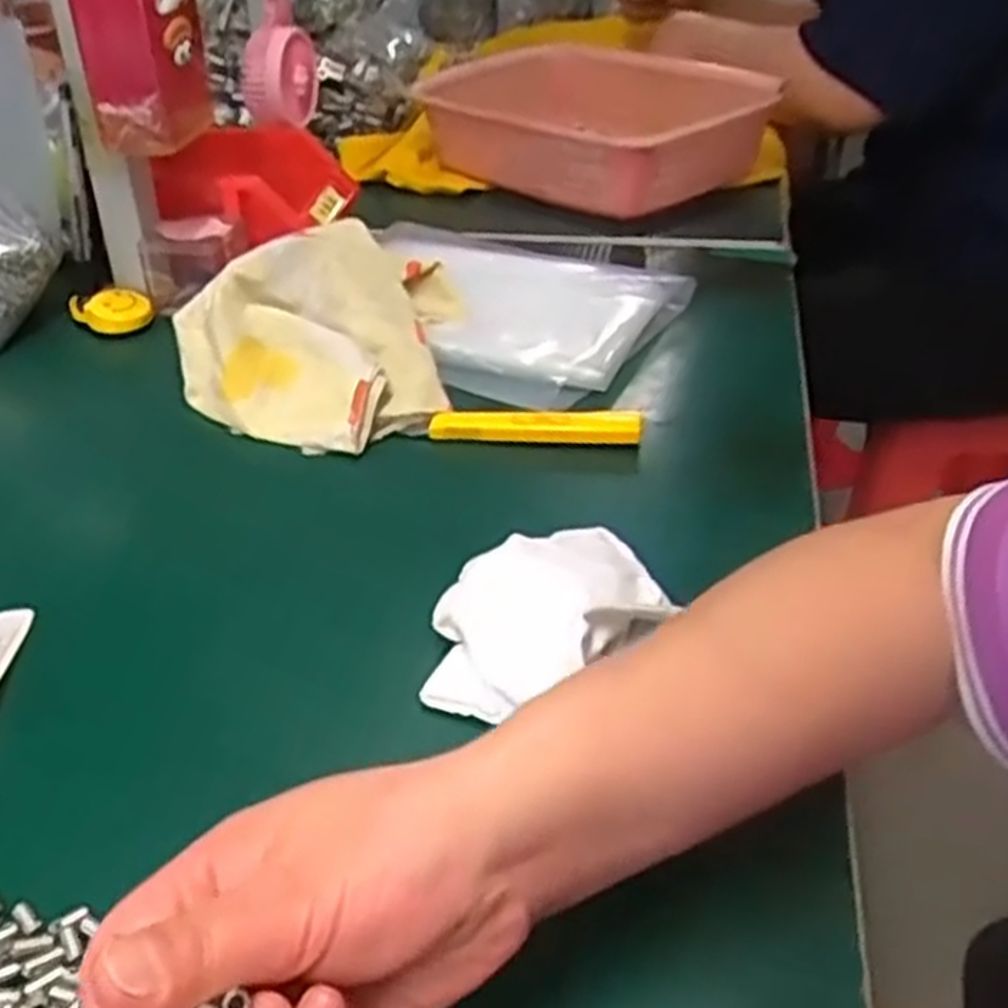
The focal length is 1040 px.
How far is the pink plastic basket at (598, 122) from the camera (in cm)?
93.2
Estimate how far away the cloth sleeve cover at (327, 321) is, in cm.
61.6
